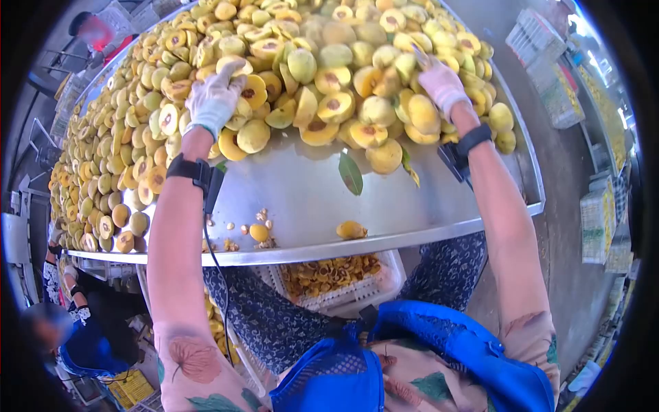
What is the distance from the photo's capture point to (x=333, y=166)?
0.399 meters

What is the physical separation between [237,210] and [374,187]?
10.34 inches

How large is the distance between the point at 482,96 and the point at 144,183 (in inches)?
30.31

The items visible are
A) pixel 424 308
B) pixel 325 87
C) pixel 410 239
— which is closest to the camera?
pixel 424 308

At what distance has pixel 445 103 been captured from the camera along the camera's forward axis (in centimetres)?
25.5

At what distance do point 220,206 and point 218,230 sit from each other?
0.150ft

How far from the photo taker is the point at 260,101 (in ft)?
1.045

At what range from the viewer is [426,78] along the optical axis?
0.267 m

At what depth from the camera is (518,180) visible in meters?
0.343

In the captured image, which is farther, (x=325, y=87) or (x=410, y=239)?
(x=325, y=87)

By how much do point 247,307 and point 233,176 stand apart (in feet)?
0.828

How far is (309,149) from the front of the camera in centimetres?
39.3

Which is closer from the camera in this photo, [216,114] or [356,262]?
[216,114]

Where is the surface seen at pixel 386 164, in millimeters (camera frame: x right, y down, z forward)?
(109, -68, 348)

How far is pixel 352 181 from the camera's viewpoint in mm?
365

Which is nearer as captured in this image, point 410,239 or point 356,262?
point 410,239

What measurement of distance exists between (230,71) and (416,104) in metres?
0.302

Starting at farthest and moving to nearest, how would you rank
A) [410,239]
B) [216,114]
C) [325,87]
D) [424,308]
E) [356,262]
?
[356,262], [325,87], [410,239], [216,114], [424,308]

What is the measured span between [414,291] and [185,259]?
0.378 meters

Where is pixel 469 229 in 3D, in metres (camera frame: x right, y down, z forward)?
(0.255, 0.044, 0.300)

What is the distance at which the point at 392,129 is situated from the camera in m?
0.355

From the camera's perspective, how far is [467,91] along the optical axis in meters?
0.309

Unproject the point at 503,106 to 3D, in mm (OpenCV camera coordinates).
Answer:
(365, -198, 272)
